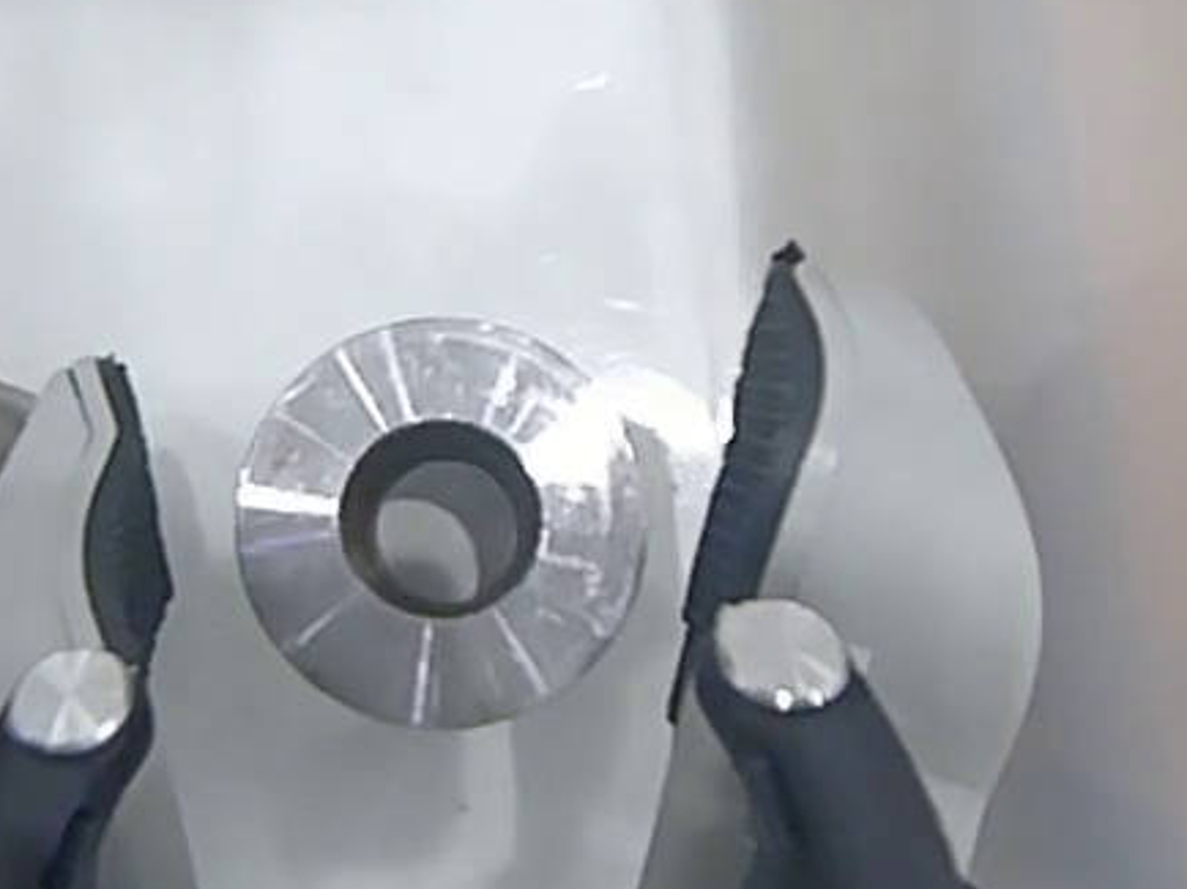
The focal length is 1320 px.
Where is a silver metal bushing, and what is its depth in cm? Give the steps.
Position in the image: (438, 496)
Opposite edges: (236, 523), (646, 523)
Apparent size = 646 − 236 = 410 px
Real size ≈ 3.5 cm
Distance = focal length × real size ÷ apparent size = 1320 × 3.5 ÷ 410 = 11.3 cm
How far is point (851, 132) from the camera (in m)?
0.150
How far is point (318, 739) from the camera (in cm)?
16.9
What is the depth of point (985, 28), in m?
0.114
